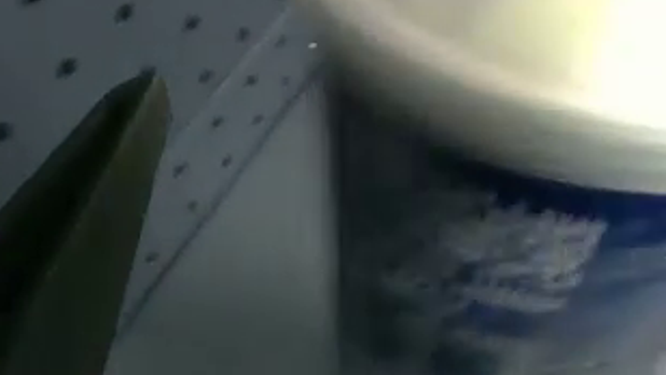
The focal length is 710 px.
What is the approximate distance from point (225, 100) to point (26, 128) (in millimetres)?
95

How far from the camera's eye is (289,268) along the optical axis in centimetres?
28.2

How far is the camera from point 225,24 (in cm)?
25.8

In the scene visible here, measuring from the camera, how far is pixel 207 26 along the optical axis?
0.817 ft

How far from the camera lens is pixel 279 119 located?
330 mm

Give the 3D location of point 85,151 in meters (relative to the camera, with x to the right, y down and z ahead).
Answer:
(-0.035, -0.005, 0.103)

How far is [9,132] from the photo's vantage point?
190 mm

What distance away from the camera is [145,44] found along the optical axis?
0.731ft

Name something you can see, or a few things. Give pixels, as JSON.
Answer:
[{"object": "can", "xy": [570, 268]}]

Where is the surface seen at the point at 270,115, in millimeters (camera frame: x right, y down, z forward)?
(-27, -33, 320)

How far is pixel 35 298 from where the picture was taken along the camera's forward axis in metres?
0.082

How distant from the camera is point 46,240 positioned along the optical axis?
0.092 m
